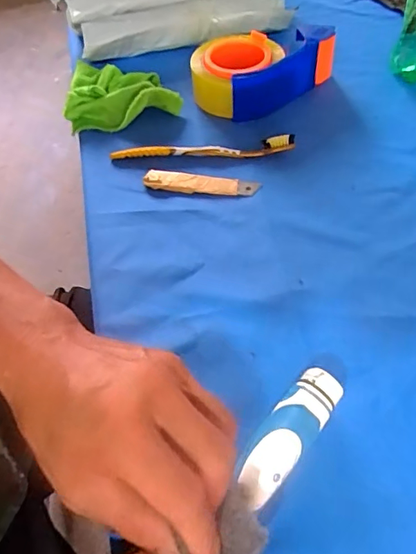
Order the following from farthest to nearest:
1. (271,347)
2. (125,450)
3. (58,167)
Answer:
(58,167)
(271,347)
(125,450)

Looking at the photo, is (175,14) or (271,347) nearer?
(271,347)

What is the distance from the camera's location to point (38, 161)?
143.6cm

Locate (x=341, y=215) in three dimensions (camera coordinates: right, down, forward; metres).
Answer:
(0.118, -0.057, 0.425)

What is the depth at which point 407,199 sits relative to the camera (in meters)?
0.438

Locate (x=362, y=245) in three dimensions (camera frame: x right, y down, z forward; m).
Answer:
(0.130, -0.029, 0.411)

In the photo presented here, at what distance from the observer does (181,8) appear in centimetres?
56.3

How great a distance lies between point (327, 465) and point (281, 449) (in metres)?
0.045

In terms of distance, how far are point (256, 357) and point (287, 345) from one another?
25 millimetres

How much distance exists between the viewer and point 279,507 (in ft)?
1.018

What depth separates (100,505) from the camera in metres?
0.263

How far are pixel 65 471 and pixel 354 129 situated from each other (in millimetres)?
408

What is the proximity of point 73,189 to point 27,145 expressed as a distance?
0.319 meters

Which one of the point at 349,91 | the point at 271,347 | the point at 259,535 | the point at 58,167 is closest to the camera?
the point at 259,535

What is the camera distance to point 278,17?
0.568 meters

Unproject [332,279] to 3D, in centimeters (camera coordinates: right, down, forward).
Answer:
(9.9, -0.1, 39.2)

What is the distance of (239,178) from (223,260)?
0.095m

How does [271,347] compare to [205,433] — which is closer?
[205,433]

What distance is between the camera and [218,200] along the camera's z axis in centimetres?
44.4

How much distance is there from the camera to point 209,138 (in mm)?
496

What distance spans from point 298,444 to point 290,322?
0.101m

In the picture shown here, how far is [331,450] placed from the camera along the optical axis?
1.073 ft
